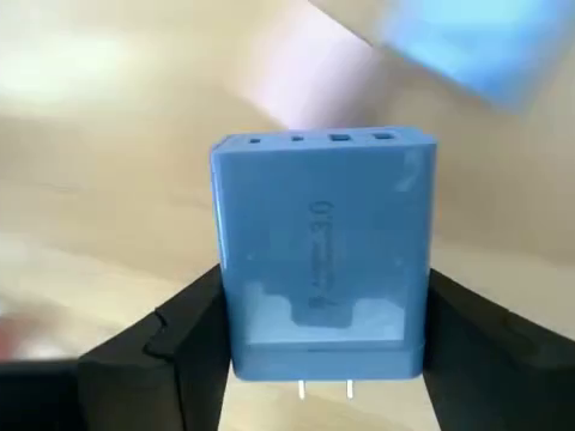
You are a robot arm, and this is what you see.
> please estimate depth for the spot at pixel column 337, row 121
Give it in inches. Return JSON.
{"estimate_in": 6.4}
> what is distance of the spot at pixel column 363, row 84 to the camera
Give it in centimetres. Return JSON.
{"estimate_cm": 15.5}
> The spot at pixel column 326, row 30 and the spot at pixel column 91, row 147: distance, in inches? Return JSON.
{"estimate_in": 6.2}
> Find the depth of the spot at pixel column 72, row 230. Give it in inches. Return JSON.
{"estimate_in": 10.2}
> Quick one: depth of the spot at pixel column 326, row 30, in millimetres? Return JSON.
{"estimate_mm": 156}
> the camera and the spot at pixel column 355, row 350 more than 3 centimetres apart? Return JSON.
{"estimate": true}
